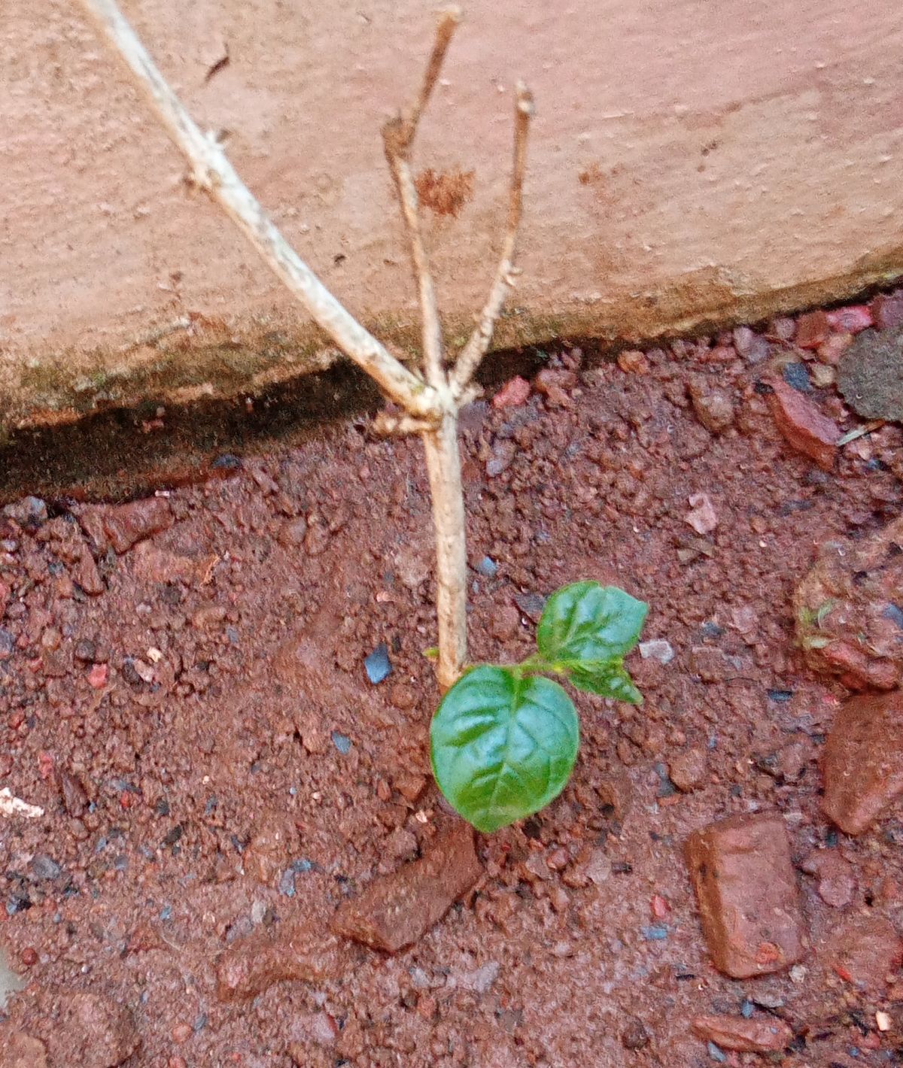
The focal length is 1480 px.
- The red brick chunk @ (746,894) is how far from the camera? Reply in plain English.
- About 0.464 meters from the camera.
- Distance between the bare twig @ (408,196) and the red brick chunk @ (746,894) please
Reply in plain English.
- approx 0.238 meters
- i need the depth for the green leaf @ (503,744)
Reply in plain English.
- Around 0.419 meters.
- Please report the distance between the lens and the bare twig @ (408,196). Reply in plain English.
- 0.396 meters, roughly.
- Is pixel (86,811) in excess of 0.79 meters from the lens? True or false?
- False.
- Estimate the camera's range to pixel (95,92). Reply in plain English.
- The camera is 0.447 meters from pixel (95,92).
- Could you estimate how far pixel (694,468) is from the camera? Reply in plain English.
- The camera is 0.537 meters from pixel (694,468).
